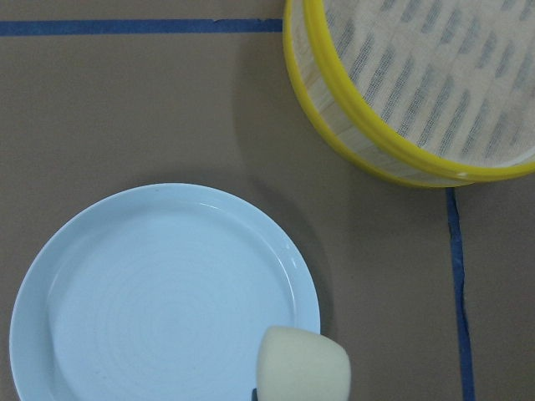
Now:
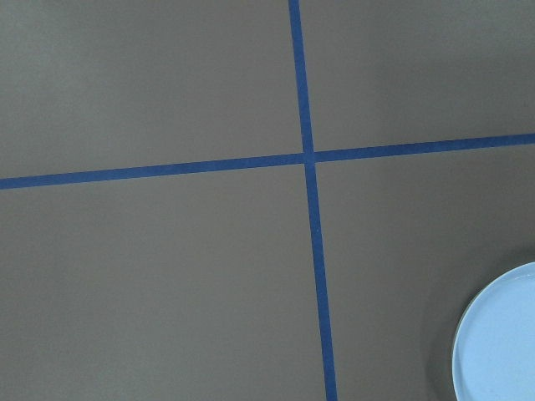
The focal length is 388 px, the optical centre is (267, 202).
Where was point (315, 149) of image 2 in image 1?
out of view
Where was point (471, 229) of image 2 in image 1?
[80, 146]
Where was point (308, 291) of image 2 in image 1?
out of view
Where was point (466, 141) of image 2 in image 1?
[78, 24]
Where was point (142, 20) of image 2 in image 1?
out of view
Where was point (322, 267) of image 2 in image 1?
out of view
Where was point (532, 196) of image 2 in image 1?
[171, 104]
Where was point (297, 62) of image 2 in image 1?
out of view
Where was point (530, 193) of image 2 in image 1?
[167, 100]
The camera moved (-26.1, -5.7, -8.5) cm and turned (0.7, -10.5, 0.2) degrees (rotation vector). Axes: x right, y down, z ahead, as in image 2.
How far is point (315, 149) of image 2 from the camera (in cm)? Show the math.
In image 1: out of view, so can't triangulate
Estimated depth ≈ 36.4 cm
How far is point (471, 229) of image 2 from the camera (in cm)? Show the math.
In image 1: (80, 146)
Lens distortion: small
Without the rotation = (80, 146) rotated by (-0.7, 10.5, -0.2) degrees = (161, 155)
Parallax in x = 161 - 471 = -310 px
Pixels from centre = 161 - 267 = -106 px
Depth = (focal length * move right - pixels from centre * move ahead) / parallax = (388 * (-26.1) - (-106) * (-8.5)) / (-310) = (-10126.8 - 901) / (-310) = -11027.8 / (-310) = 35.6 cm
